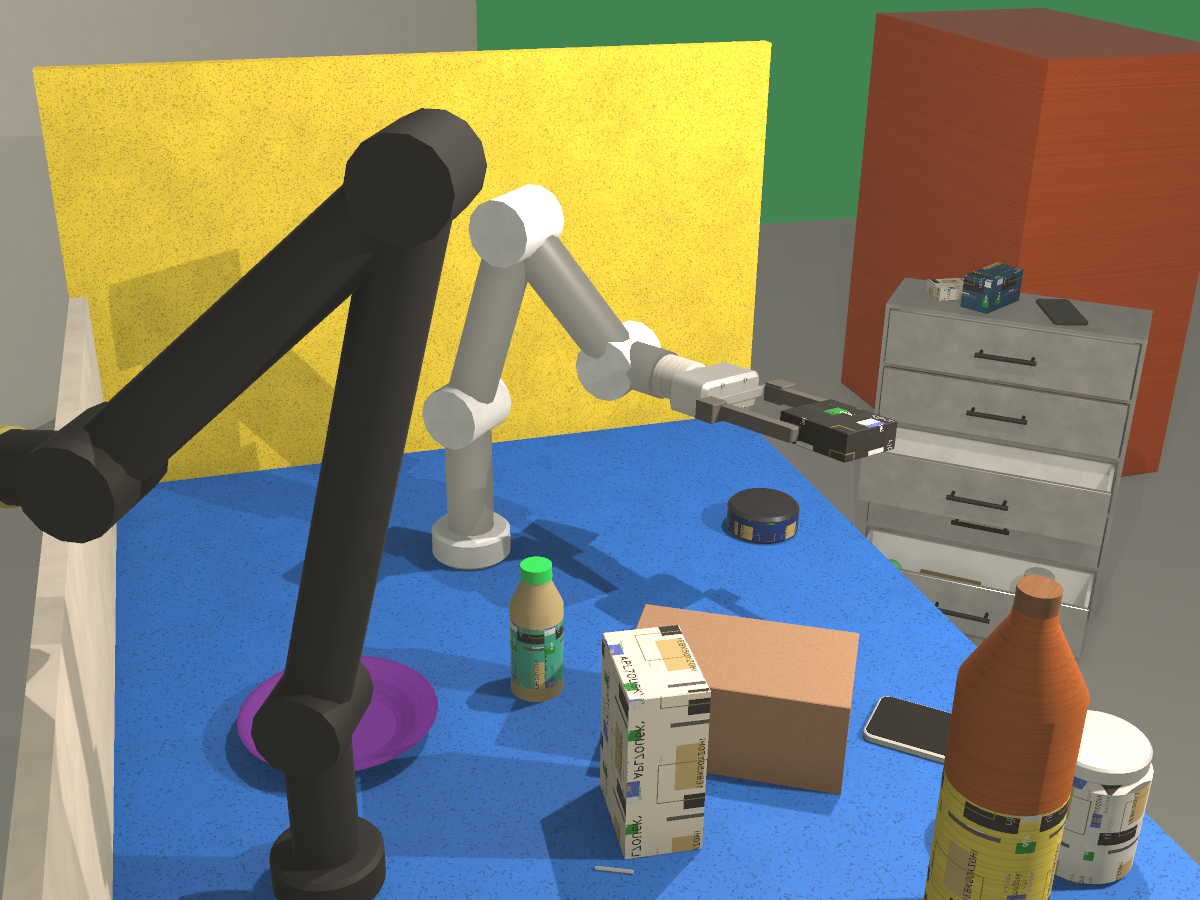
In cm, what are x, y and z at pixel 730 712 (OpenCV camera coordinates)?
(11.3, 22.8, 117.3)

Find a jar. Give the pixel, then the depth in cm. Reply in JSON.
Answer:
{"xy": [1105, 801], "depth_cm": 104.4}

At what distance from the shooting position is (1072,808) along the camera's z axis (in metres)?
1.06

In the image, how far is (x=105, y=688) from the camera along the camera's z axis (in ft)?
3.99

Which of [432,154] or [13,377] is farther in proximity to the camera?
[13,377]

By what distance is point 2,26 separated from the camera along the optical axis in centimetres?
363.9

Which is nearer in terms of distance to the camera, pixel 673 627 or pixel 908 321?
pixel 673 627

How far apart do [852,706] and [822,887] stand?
0.25 m

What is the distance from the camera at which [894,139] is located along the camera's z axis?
390.8 centimetres

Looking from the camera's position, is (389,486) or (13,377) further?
(13,377)

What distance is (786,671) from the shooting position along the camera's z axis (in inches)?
46.88

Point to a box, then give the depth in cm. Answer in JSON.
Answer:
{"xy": [653, 740], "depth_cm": 106.0}

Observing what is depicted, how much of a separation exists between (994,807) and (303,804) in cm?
50.1

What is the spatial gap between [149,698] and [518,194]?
0.61m

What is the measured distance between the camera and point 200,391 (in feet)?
2.75

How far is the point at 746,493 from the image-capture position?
1629 millimetres

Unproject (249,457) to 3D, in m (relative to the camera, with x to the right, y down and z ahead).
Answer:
(-0.450, 0.010, 1.737)

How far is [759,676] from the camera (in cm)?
118.3

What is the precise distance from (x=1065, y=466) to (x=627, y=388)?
1889 millimetres
